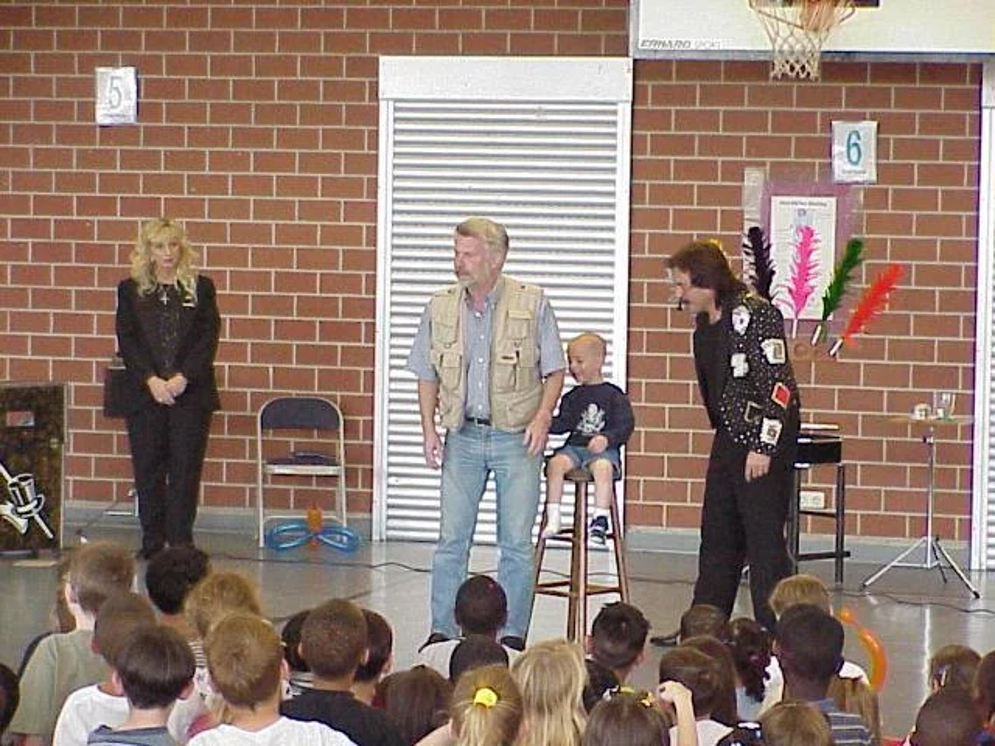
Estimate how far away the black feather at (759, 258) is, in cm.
1380.9
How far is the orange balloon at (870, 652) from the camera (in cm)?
1015.3
